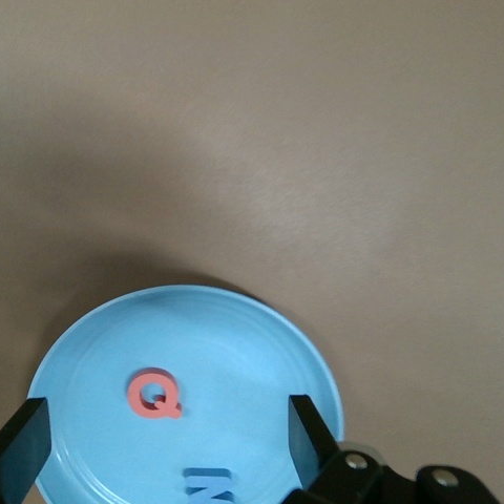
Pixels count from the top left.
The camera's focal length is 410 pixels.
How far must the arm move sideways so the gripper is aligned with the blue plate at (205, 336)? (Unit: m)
Right by 0.017 m
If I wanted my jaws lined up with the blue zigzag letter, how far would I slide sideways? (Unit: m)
Right by 0.021 m
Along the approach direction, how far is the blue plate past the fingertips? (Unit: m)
0.094 m
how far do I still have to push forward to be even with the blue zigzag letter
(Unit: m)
0.095 m
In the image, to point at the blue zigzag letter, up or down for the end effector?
Down
